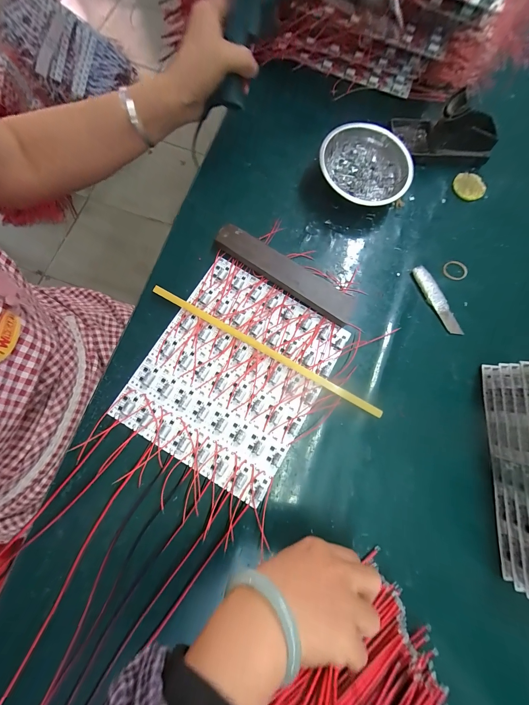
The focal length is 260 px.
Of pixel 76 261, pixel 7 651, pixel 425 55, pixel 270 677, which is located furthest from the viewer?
pixel 76 261

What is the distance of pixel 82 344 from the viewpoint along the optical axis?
14.46 inches

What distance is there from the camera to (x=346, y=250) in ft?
1.213

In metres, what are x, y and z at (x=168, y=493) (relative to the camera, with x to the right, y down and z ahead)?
(-0.107, 0.157, 0.297)

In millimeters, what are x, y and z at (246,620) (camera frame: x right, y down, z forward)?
(-14, 190, 193)

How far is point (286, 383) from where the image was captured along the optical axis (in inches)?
12.99

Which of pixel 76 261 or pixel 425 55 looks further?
pixel 76 261

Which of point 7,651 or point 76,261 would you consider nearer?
point 7,651

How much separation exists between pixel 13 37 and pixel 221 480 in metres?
1.738

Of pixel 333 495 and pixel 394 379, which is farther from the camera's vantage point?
pixel 394 379

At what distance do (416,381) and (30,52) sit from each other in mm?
1711

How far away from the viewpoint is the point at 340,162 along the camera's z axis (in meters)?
0.385

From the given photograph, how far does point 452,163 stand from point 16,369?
60.8 cm

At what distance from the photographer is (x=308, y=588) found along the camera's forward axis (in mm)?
222

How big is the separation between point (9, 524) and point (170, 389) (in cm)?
27.7

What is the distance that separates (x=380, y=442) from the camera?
328 mm

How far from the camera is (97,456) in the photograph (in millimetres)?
296

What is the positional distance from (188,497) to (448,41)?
2.282 ft

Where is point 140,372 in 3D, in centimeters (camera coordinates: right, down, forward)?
(-15.1, 2.4, 31.7)

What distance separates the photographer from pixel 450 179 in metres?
0.404

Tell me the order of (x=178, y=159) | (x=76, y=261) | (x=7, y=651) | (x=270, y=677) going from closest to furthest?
(x=270, y=677)
(x=7, y=651)
(x=76, y=261)
(x=178, y=159)

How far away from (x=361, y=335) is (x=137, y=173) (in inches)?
55.78

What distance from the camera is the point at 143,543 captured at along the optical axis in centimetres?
28.5
